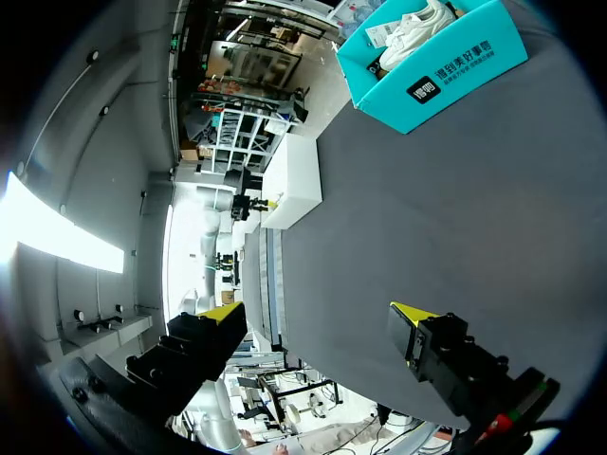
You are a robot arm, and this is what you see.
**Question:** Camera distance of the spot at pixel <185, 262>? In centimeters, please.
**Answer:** About 391.9 centimeters.

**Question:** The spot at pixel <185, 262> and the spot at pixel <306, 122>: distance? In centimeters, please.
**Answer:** About 398.7 centimeters.

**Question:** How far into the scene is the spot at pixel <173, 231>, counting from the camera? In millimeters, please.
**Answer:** About 3904 millimeters.

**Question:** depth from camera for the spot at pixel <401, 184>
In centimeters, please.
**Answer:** About 41.8 centimeters.

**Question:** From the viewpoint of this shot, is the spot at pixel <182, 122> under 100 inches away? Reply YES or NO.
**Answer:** NO.

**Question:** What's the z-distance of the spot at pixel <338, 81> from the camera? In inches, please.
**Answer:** About 83.2 inches.

